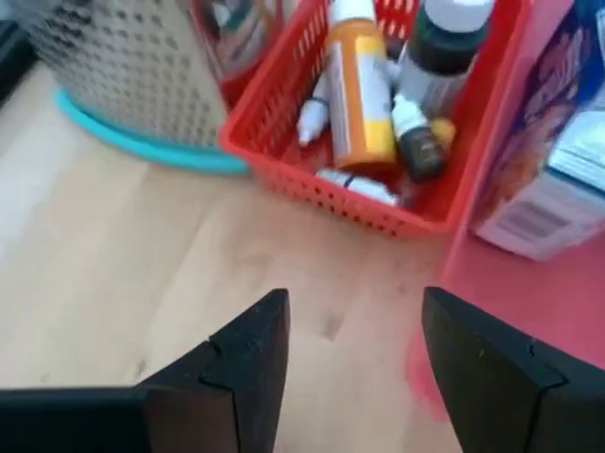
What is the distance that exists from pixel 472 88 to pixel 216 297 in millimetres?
185

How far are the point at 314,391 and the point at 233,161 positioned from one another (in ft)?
0.438

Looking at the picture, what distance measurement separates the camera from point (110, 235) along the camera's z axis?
23.6 cm

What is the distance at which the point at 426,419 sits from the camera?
19.5 cm

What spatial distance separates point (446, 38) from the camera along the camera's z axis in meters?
0.176

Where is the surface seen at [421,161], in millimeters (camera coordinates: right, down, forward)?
(59, -32, 201)

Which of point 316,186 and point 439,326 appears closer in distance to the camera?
point 439,326

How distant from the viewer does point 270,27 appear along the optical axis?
0.202 meters

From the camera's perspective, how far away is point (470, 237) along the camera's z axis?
0.226 meters

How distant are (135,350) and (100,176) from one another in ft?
0.353

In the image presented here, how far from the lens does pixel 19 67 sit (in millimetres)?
280

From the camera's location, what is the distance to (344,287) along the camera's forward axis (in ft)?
0.721

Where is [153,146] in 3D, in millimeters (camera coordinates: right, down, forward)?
(-87, -47, 242)

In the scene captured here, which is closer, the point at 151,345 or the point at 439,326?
the point at 439,326

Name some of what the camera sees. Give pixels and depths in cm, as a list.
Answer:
- small red basket (338,189): 18.1 cm

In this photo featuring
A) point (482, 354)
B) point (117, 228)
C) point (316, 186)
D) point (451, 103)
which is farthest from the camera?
point (117, 228)

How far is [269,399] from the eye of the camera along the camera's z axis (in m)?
0.080

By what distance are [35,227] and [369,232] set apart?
7.58 inches
